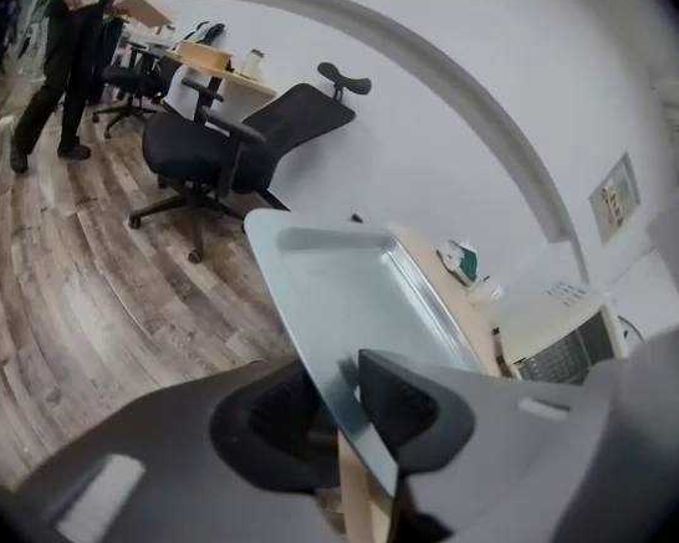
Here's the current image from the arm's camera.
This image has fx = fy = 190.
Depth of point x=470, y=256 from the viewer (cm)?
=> 47.1 cm.
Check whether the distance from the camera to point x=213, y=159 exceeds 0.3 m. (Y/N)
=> Y.
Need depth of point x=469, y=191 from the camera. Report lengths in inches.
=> 37.1 in.
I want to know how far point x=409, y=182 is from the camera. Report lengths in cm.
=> 102.9 cm.
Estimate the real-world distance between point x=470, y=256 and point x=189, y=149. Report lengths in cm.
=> 100.4 cm.
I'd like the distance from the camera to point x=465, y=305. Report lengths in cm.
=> 39.5 cm.
